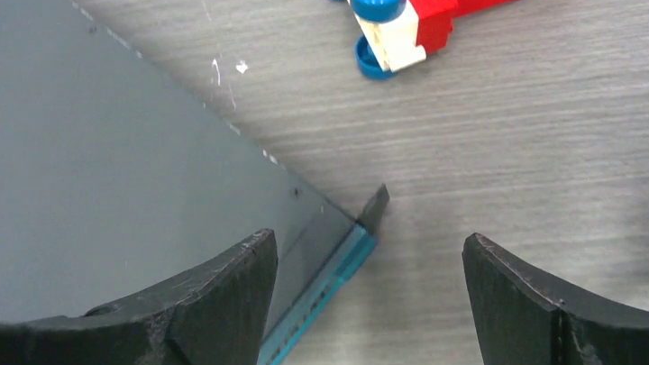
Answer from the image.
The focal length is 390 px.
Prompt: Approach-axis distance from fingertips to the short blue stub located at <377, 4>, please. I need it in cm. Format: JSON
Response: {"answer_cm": 9.0}

